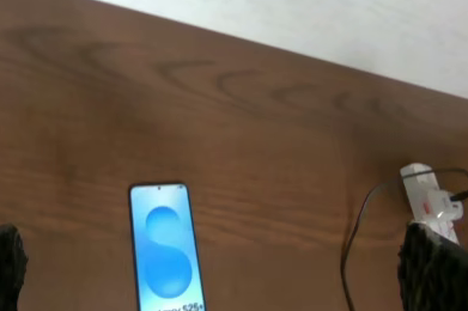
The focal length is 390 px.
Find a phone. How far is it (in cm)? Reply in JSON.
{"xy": [169, 279], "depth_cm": 43.4}
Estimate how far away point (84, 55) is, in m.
0.534
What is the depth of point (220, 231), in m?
0.495
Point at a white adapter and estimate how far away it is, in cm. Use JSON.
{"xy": [437, 211], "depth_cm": 60.1}
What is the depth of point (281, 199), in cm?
55.8
